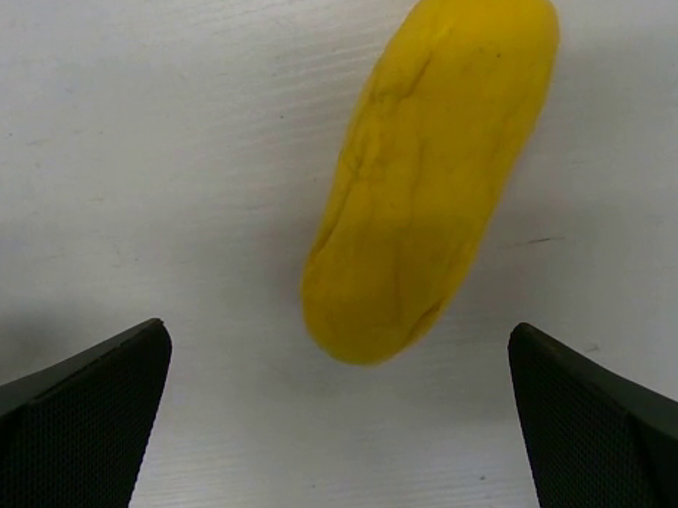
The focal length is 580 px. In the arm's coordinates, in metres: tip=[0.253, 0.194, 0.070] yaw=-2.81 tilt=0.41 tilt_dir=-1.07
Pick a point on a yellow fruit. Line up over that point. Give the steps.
Yellow fruit: pixel (455, 93)
Spot straight below the gripper: (345, 300)
Offset right in the image ~ 0.027 m
Offset up in the image ~ 0.059 m
Image right, in the arm's axes = (cos(yaw), sin(yaw)) = (cos(-2.81), sin(-2.81)) = (-0.946, -0.326)
Image up, in the arm's axes = (-sin(yaw), cos(yaw)) = (0.326, -0.946)
Move = offset right * image right + offset up * image up = 0.027 * (-0.946, -0.326) + 0.059 * (0.326, -0.946) = (-0.006, -0.065) m
Goal = tip + move = (0.253, 0.194) + (-0.006, -0.065) = (0.247, 0.129) m
Length of the move = sqrt((-0.006)**2 + (-0.065)**2) = 0.065 m
Lined up to begin with (within 0.02 m)? 0.065 >= 0.02, so no
